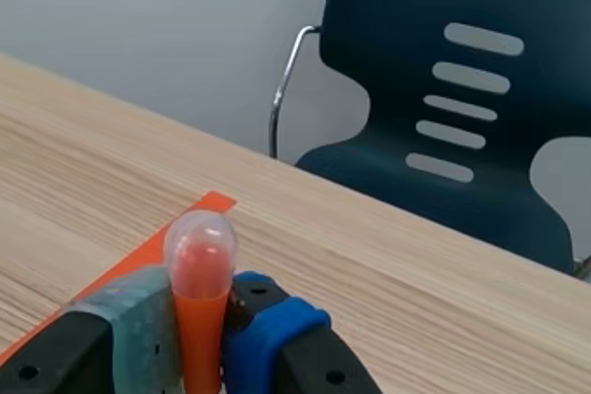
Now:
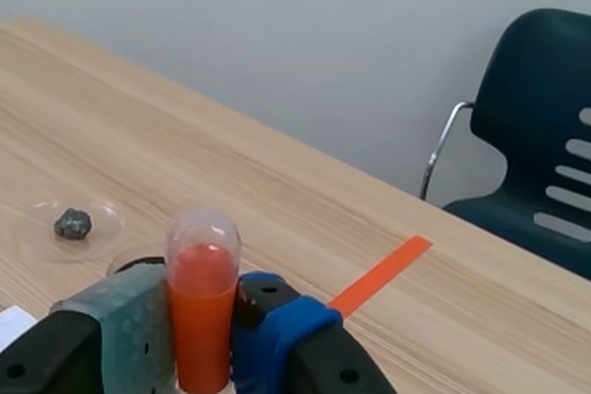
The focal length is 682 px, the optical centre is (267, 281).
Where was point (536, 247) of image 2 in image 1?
[408, 197]
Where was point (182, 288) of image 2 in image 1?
moved
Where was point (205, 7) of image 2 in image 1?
out of view
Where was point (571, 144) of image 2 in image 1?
[438, 69]
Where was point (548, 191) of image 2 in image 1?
[419, 127]
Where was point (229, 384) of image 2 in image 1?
on the gripper
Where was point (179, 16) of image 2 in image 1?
out of view
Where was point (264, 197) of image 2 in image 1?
out of view
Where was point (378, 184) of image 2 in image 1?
[165, 125]
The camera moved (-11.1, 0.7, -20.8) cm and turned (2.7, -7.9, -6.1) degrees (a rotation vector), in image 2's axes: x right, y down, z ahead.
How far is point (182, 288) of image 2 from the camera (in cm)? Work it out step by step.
Match in image 1: it moved, so can't triangulate
Depth ≈ 10.4 cm
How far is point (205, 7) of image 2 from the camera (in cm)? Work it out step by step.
Match in image 1: out of view, so can't triangulate
Depth ≈ 116.9 cm
